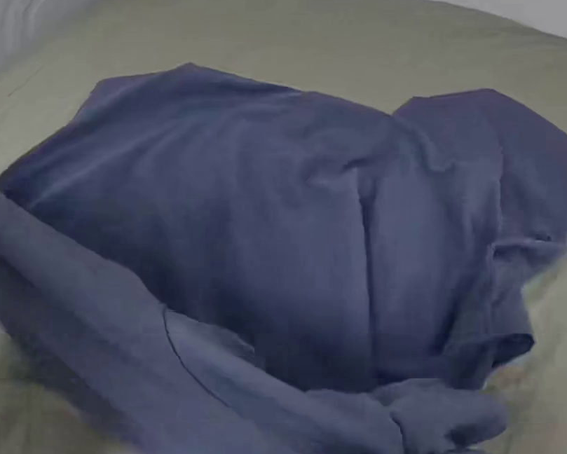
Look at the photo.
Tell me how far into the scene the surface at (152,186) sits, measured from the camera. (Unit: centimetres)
36.0
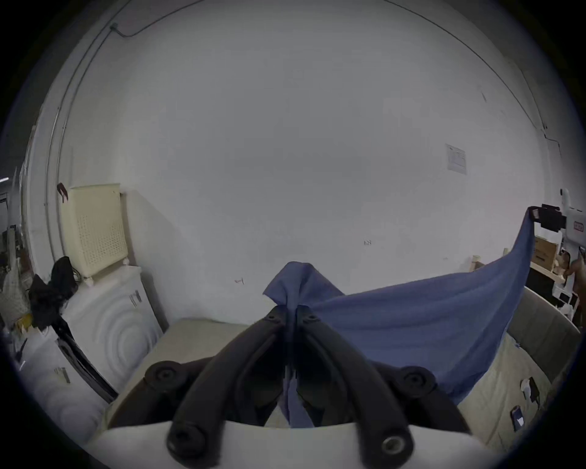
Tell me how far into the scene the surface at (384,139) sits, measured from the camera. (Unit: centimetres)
68.1
